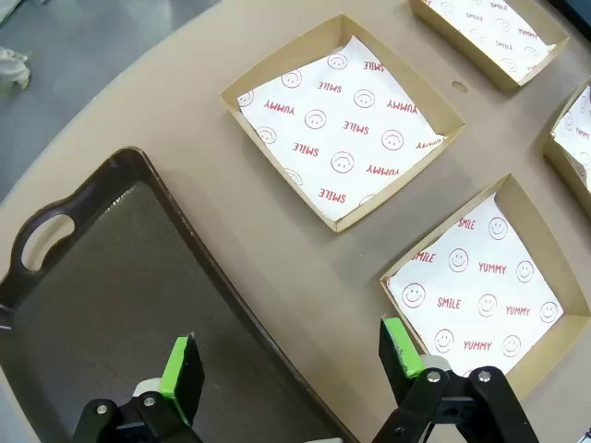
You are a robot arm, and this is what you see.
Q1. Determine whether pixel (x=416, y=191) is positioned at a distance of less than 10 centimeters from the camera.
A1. no

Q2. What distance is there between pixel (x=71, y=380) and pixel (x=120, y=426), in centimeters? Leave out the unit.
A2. 25.1

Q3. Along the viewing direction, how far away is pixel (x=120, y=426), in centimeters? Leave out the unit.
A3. 7.8

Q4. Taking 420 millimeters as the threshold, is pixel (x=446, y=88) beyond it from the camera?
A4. no

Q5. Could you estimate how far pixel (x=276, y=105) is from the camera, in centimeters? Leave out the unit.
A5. 27.0

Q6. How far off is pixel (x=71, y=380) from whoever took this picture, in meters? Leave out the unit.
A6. 0.247

